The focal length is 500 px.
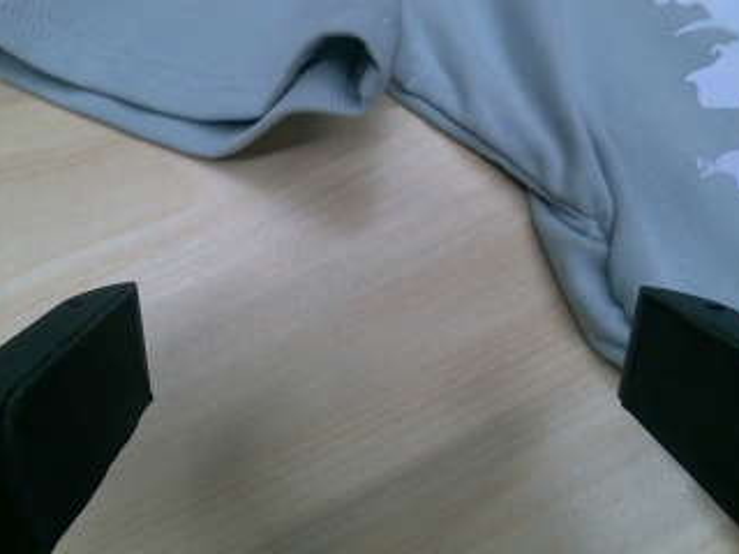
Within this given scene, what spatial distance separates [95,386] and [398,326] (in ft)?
0.237

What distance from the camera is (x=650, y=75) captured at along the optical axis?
15.4cm

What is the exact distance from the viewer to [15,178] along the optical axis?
0.135 meters

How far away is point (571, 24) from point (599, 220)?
76 millimetres

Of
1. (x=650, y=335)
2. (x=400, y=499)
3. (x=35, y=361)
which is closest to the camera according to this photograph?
(x=35, y=361)

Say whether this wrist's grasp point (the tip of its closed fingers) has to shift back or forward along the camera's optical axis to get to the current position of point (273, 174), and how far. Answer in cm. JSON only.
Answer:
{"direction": "forward", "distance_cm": 2.5}

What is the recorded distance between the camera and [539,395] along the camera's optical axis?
0.399ft

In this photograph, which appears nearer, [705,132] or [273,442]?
[273,442]

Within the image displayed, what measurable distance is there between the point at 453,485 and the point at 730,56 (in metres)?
0.152

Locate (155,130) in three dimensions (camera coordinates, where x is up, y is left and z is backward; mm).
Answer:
(43, 62, -141)

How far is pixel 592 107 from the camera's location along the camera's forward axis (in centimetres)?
14.5

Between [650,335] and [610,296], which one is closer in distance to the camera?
[650,335]

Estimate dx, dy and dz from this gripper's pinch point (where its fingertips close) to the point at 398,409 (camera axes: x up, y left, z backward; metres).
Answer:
(-0.024, -0.004, -0.005)

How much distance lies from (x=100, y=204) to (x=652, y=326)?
0.132 metres

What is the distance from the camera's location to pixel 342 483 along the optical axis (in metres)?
0.112

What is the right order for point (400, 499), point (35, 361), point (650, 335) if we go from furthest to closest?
point (400, 499)
point (650, 335)
point (35, 361)

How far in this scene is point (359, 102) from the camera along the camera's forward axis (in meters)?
0.127

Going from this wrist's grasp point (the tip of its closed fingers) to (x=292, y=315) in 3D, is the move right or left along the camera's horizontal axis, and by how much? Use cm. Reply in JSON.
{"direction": "left", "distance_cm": 2.2}

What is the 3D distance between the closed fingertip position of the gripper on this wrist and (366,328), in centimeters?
1.3

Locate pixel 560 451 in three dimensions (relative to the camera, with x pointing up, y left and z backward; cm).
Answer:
(-4.0, -4.3, -11.8)

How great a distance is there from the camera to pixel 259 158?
5.54 inches

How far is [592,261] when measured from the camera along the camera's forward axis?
0.126 meters

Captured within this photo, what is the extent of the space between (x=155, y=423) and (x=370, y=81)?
3.88 inches

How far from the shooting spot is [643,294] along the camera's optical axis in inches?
3.31

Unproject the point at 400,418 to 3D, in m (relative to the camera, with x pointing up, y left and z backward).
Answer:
(-0.033, -0.007, -0.118)

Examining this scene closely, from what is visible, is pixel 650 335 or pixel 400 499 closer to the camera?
pixel 650 335

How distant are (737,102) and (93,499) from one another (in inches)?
7.94
